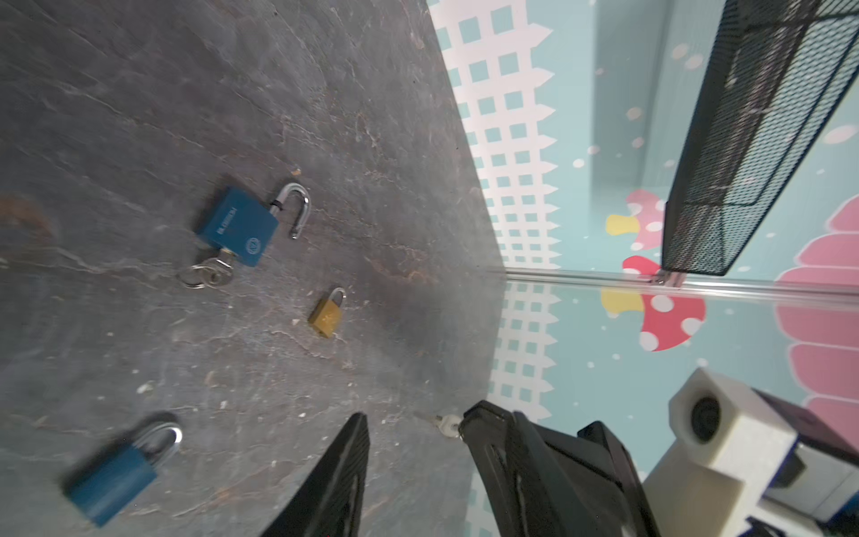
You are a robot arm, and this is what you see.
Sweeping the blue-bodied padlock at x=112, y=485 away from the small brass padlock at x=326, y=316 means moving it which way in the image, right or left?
left
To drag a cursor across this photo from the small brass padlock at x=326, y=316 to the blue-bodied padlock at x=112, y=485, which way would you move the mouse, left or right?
left
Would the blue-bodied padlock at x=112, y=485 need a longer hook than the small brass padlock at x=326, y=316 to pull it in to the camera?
no
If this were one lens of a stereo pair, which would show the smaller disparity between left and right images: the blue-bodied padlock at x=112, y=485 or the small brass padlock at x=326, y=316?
the small brass padlock
